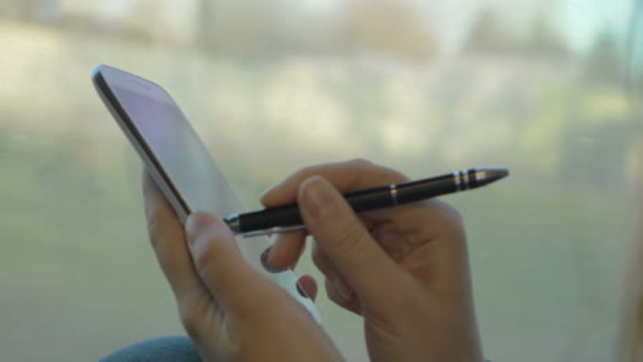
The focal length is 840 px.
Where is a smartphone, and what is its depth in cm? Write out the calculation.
Location: (180, 159)
Opposite edges: (100, 66), (318, 321)
Size in the image = √((318 - 100)² + (321 - 66)²) = 335 px
Real size ≈ 15.5 cm
Depth = focal length × real size / size in the image = 840 × 15.5 / 335 = 38.9 cm
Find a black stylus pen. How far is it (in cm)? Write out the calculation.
Location: (366, 200)
Opposite edges: (231, 228), (506, 170)
Size in the image = √((506 - 231)² + (228 - 170)²) = 281 px
Real size ≈ 12.7 cm
Depth = focal length × real size / size in the image = 840 × 12.7 / 281 = 38.0 cm
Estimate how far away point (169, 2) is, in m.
0.49
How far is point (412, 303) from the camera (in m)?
0.39
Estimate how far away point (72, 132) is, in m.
0.49
